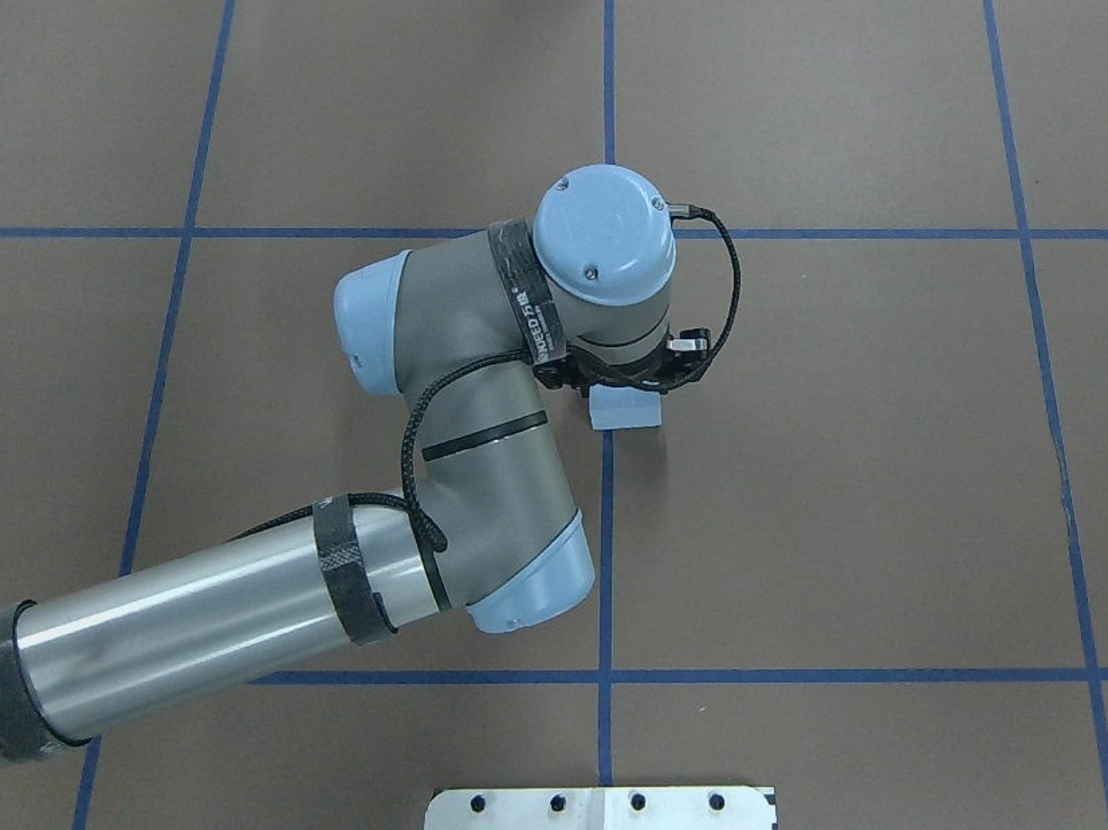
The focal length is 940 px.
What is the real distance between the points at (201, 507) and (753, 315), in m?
0.510
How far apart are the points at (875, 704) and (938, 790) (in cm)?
7.6
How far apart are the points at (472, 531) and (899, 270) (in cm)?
54.3
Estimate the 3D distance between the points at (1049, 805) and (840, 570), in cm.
23.3
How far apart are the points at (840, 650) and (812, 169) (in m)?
0.455
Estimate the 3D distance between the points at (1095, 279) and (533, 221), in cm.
61.7
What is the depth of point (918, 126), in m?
0.943
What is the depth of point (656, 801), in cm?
71.4
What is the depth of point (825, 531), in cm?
79.9
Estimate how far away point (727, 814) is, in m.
0.709
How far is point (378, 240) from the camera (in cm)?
89.7
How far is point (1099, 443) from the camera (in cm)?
82.9
